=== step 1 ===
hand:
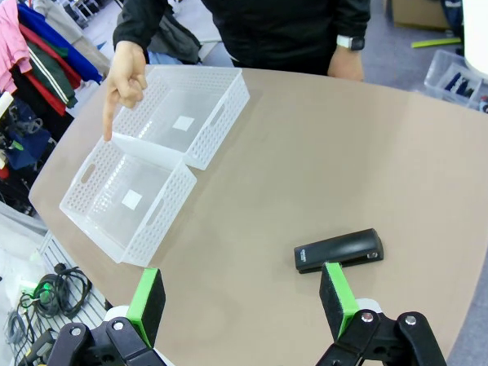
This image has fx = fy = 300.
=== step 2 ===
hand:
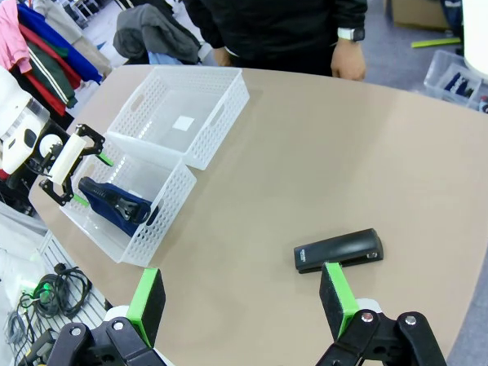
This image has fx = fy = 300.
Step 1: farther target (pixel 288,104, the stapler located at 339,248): pixel 288,104
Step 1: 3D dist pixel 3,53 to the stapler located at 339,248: 74.3 inches
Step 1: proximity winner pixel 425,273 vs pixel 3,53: pixel 425,273
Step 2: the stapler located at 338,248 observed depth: 14.0 inches
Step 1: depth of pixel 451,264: 12.5 inches
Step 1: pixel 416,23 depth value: 65.8 inches
